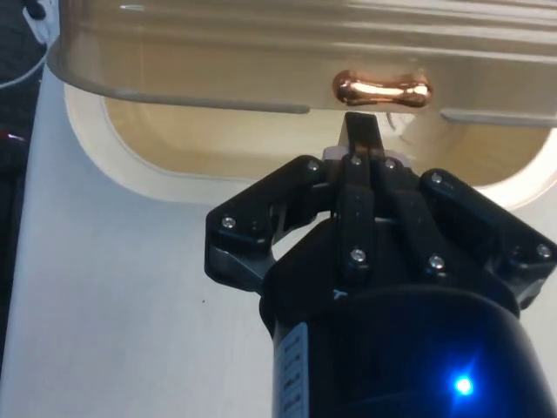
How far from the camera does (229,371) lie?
540mm

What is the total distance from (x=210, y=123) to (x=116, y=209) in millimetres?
122

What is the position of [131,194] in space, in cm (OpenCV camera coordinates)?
(-14.1, -2.2, 50.3)

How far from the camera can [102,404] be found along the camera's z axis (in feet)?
1.78

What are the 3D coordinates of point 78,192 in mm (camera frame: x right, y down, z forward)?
(-190, -25, 502)

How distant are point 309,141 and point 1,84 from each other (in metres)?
1.02

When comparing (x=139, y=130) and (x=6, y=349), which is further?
(x=6, y=349)

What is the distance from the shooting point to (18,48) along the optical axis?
1223mm

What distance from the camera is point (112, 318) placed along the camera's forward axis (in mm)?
525

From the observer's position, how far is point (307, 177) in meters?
0.18

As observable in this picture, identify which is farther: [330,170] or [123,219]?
[123,219]

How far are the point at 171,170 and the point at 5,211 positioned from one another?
31.45 inches

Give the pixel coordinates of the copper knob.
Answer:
(381, 91)

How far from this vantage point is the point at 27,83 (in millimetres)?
1235

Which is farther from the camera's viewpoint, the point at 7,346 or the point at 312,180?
the point at 7,346

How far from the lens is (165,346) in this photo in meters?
0.53

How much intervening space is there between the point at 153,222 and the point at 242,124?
127mm

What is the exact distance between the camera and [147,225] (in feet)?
1.67
